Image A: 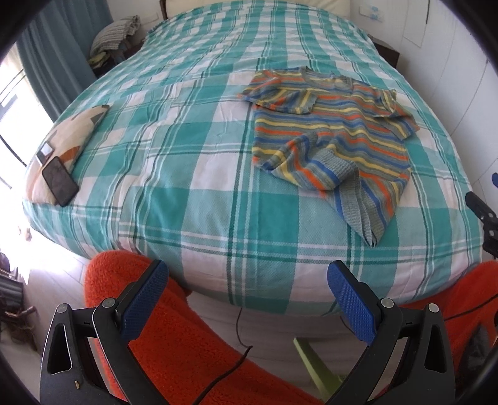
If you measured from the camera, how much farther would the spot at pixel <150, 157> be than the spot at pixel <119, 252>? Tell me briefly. By about 0.106 m.
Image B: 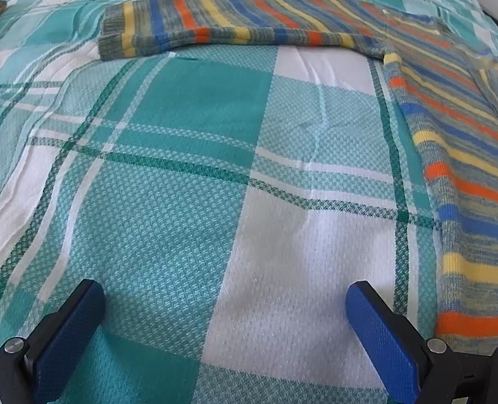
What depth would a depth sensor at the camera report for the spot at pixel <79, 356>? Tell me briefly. Around 0.072 m.
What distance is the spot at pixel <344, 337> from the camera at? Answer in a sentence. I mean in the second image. It's about 0.095 m away.
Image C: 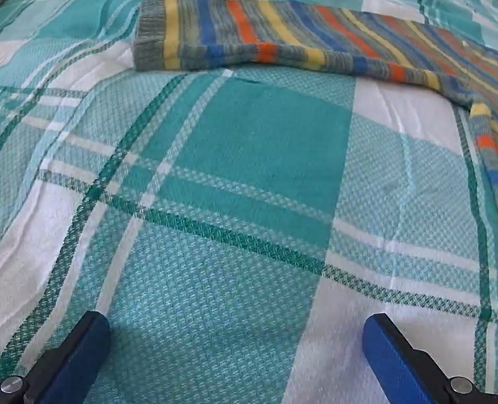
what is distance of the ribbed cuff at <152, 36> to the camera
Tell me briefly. 0.186 m.
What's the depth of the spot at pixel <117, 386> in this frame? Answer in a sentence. That's 0.081 m.
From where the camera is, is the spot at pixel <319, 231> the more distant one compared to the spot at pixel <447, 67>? no
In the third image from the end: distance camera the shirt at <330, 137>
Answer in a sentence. It's 0.312 m away.
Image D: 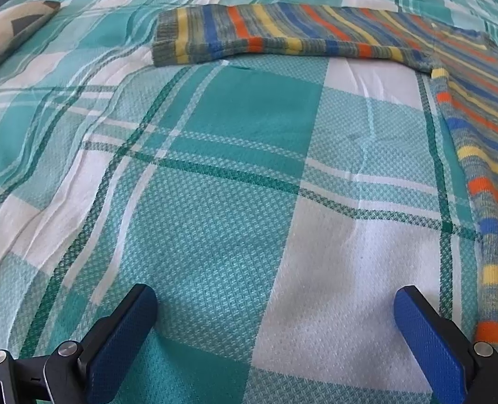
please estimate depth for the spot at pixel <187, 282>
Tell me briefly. Close to 0.107 m.
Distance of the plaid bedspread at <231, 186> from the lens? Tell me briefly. Roughly 0.130 m from the viewpoint.
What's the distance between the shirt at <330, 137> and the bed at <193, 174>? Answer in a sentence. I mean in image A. They're about 0.254 m apart.
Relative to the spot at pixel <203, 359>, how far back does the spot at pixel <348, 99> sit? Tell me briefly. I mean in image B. Something like 0.081 m.
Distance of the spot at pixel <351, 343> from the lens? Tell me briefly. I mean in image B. About 0.094 m.
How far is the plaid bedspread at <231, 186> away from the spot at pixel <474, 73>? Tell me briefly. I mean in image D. ~0.275 m
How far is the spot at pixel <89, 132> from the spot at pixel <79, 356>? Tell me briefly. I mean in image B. Approximately 0.113 m.
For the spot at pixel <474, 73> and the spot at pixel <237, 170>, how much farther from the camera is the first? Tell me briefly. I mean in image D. About 0.066 m further away.
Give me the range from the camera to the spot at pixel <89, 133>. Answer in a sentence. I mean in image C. Its depth is about 0.138 m.
